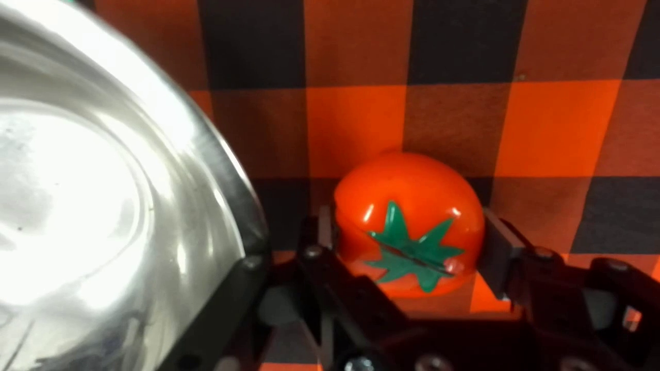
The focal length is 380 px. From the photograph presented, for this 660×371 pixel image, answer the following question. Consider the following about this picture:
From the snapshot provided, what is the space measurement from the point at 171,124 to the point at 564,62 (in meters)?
0.14

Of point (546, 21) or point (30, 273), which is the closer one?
point (546, 21)

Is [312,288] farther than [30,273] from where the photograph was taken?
No

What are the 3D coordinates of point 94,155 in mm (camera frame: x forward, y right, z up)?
(159, -99, 13)

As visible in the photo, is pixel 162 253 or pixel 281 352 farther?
pixel 281 352

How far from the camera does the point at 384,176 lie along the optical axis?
143mm

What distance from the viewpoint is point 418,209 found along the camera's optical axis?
14.0cm

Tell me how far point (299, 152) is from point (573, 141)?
0.12m

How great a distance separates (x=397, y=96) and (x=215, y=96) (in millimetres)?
77

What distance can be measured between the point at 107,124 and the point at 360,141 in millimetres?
102

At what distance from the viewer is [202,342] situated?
0.280 feet

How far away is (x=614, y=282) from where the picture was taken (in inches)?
4.34

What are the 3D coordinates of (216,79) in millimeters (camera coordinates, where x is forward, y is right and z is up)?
(159, -48, 45)

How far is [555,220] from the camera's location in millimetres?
174

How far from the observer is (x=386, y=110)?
0.16m

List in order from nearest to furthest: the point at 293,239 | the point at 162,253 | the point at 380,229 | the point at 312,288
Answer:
1. the point at 312,288
2. the point at 380,229
3. the point at 162,253
4. the point at 293,239

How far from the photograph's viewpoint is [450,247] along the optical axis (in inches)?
5.59

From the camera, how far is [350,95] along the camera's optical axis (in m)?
0.16

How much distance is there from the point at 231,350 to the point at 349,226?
0.07m

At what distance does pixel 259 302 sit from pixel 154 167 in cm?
8.1

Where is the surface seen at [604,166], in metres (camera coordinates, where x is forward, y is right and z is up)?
(0.162, 0.117, 0.008)

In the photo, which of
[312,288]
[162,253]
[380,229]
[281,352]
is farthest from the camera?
[281,352]

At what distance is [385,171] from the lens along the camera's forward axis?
0.14 m
